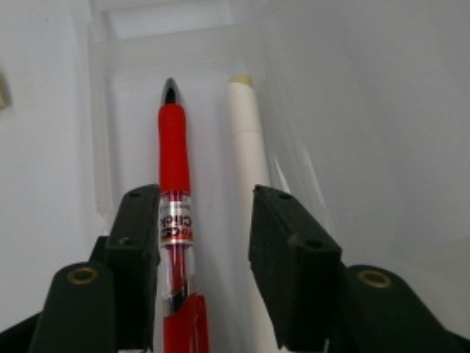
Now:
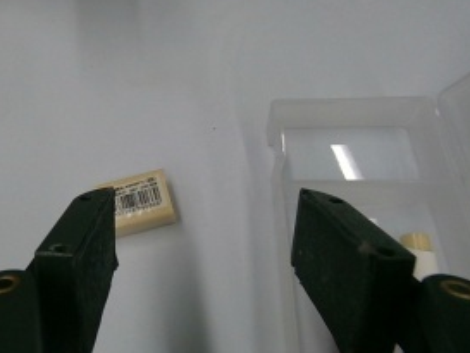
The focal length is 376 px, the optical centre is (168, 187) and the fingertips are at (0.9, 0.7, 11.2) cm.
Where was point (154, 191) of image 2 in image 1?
out of view
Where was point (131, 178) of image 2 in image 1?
out of view
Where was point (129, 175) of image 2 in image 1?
out of view
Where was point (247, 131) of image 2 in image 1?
[77, 19]
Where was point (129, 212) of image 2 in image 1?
out of view
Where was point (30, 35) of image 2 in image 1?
out of view
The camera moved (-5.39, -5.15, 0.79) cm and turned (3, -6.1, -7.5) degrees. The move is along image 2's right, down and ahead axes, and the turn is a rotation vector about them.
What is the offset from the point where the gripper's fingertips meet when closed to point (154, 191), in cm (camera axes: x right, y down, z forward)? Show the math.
In image 1: out of view, so can't triangulate
Depth ≈ 16.3 cm
Right of the camera = (x − centre x) × depth ÷ focal length = (154 − 168) × 16.3 ÷ 376 = -0.6 cm
Down from the camera = (y − centre y) × depth ÷ focal length = (191 − 187) × 16.3 ÷ 376 = 0.2 cm
Offset = (right, down, depth) − fingertips = (-0.6, 0.2, 16.3) − (0.9, 0.7, 11.2) = (-1.5, -0.5, 5.1) cm
Between the fingers? no
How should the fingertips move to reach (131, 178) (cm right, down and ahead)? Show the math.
In image 1: out of view, so can't triangulate
Depth ≈ 16.7 cm
Right of the camera = (x − centre x) × depth ÷ focal length = (131 − 168) × 16.7 ÷ 376 = -1.6 cm
Down from the camera = (y − centre y) × depth ÷ focal length = (178 − 187) × 16.7 ÷ 376 = -0.4 cm
Offset = (right, down, depth) − fingertips = (-1.6, -0.4, 16.7) − (0.9, 0.7, 11.2) = (-2.5, -1.1, 5.5) cm
Between the fingers? no
